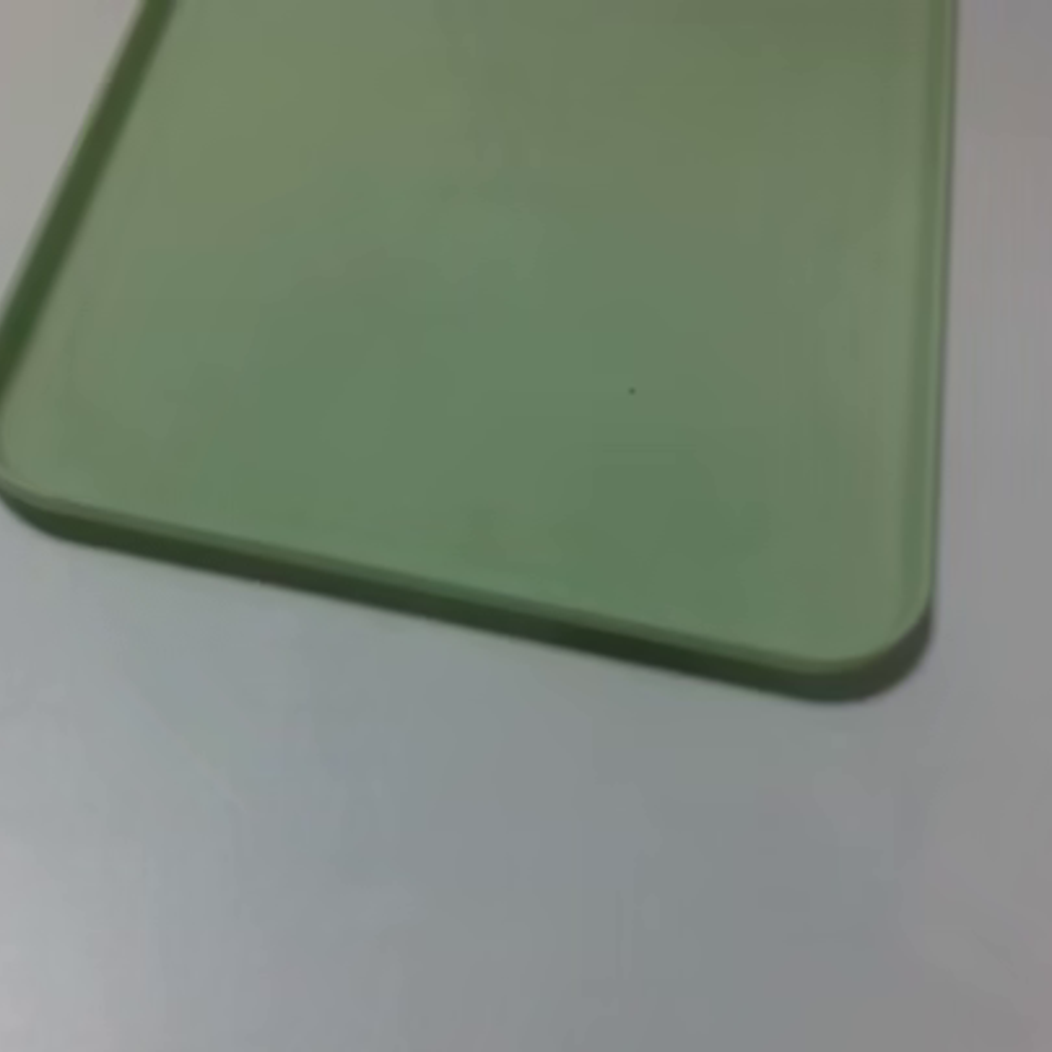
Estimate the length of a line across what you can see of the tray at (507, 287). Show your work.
Physical span ≈ 26.4 cm
Edges: (5, 313), (942, 350)
Apparent span = √((942 − 5)² + (350 − 313)²) = 938 px
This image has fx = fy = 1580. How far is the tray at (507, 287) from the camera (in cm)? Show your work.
Distance from the camera = focal length × physical span / apparent span = 1580 × 26.4 / 938 = 44.5 cm
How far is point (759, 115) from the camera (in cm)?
50.4
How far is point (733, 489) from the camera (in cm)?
42.8
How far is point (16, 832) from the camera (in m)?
0.370
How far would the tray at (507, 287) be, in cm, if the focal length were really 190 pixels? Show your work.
Distance from the camera = focal length × physical span / apparent span = 190 × 26.4 / 938 = 5.3 cm
